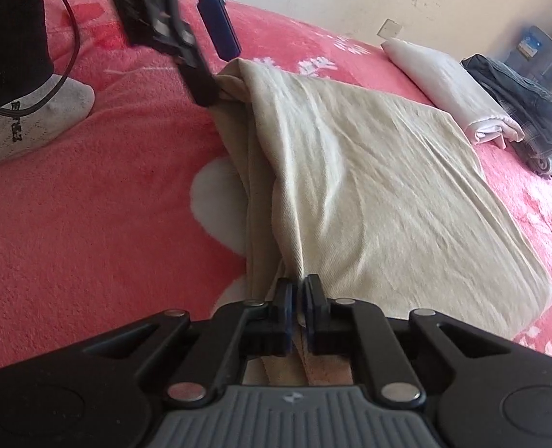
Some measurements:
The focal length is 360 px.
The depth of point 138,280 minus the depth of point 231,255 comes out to -0.031m.
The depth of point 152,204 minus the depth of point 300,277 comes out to 0.066m.
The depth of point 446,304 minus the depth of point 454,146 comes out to -0.112m.
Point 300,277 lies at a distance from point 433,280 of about 0.099m.
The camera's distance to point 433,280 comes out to 0.192m.
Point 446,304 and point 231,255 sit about 0.124m from each other.
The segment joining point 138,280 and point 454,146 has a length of 0.279m.
